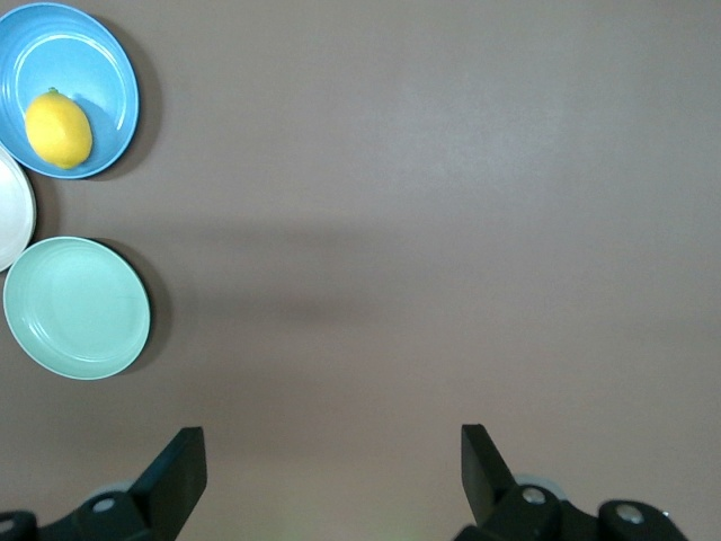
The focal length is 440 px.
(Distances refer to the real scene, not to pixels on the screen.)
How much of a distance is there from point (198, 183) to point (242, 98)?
0.393 ft

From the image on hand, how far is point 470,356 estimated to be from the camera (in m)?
0.59

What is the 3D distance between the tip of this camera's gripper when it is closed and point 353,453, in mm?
508

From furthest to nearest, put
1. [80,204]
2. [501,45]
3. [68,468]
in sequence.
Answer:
[68,468]
[80,204]
[501,45]

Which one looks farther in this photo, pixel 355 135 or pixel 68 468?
pixel 68 468

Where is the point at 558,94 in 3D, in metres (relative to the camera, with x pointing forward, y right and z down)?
(0.514, 0.232, -0.212)

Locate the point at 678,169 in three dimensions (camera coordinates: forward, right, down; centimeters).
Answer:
(52.5, 38.4, -12.5)

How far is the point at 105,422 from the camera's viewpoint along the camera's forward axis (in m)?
0.64

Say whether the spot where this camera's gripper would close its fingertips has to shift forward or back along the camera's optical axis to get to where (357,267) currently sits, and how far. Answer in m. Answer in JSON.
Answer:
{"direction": "forward", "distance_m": 0.407}

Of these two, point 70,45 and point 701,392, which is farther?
point 701,392

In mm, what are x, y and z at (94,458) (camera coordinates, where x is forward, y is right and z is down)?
(652, -406, 281)

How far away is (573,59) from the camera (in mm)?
506

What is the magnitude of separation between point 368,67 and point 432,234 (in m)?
0.22

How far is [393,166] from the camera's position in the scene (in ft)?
1.78

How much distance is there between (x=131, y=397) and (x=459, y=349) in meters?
0.47

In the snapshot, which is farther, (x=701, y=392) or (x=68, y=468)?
(x=68, y=468)

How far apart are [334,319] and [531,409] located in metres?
0.30

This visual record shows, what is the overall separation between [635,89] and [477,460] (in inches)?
21.66

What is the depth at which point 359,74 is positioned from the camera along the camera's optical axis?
0.52m

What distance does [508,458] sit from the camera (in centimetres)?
61.8

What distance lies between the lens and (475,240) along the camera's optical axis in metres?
0.56

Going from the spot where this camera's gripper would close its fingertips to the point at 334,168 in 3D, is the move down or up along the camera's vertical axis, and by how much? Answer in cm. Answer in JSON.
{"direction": "up", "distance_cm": 19.0}

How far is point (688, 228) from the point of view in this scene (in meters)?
0.54

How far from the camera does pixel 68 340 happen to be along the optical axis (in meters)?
0.60

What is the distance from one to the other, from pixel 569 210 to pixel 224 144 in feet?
1.44

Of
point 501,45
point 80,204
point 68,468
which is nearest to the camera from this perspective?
point 501,45

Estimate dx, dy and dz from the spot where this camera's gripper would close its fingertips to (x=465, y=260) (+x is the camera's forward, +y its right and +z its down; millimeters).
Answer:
(399, 143, -74)
